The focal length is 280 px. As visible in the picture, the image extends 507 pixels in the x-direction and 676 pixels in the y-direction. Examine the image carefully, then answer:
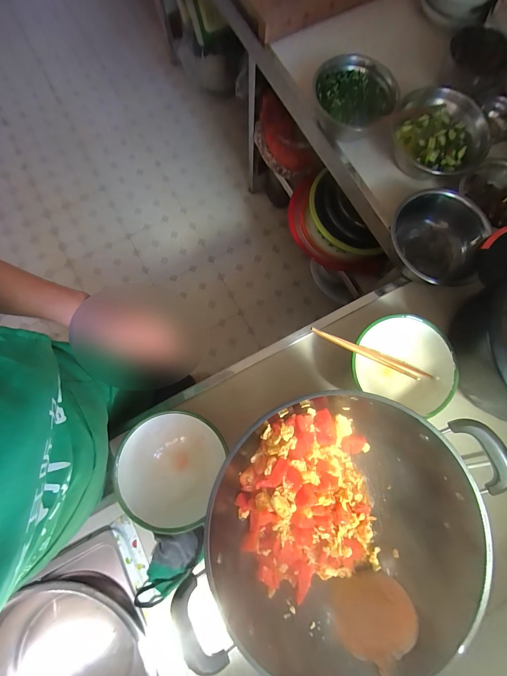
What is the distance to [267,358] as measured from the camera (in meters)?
0.57

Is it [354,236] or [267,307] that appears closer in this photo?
[354,236]

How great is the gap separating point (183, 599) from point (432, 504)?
0.35 meters

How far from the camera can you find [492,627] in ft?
1.51

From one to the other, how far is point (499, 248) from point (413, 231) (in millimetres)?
210

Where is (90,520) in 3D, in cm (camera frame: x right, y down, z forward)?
(-29.5, 33.0, 50.7)

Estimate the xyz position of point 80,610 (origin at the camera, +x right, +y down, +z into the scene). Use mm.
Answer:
(-345, 544, 561)

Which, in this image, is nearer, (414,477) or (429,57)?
(414,477)

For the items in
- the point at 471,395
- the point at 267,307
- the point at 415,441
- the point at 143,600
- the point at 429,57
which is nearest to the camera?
the point at 415,441

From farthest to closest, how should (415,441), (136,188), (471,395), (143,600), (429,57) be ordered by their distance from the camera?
(136,188)
(429,57)
(471,395)
(143,600)
(415,441)

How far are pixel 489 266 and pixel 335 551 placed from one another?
510mm

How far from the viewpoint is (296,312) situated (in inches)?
51.89

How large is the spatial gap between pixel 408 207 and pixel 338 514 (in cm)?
61.3

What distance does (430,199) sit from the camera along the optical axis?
587 mm

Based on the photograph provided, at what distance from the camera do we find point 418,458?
0.41 meters

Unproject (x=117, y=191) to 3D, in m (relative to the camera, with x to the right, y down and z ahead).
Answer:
(-0.696, -0.749, 1.435)

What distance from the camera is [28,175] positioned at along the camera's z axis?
1359 mm

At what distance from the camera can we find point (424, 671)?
12.80 inches

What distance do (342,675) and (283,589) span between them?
10.4 centimetres

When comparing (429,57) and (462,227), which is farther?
(429,57)

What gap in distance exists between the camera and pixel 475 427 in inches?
14.26

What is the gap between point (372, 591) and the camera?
40.2cm

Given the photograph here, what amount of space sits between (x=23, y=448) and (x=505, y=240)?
641mm
